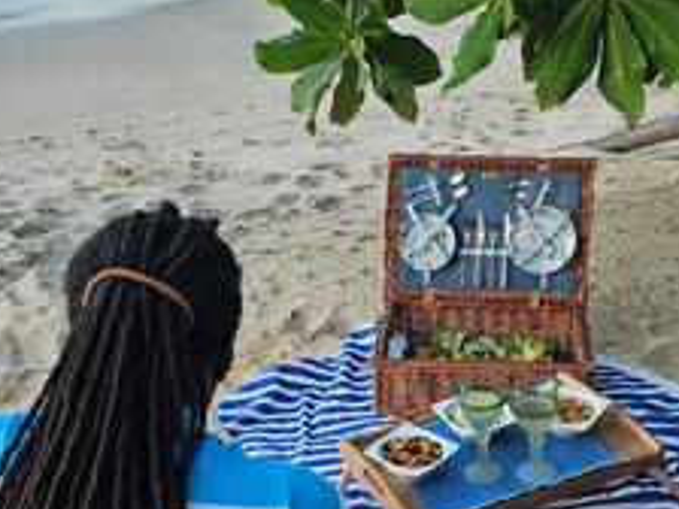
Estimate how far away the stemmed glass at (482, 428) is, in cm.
246.3
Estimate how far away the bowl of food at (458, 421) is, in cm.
261.6
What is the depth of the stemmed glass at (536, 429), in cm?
244.5
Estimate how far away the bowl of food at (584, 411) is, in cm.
263.9
